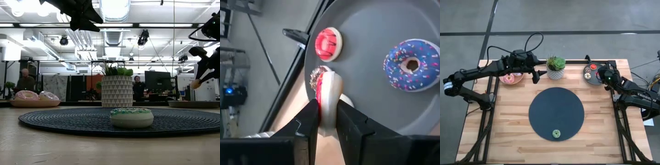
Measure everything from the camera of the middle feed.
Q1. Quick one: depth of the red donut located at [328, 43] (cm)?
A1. 21.4 cm

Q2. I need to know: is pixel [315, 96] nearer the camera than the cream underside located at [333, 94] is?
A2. no

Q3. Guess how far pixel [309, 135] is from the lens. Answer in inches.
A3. 2.3 in

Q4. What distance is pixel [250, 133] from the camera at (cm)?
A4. 319.2 cm

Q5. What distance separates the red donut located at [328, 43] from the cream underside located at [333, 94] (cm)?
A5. 13.1 cm

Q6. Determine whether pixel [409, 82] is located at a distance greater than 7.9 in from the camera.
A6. no

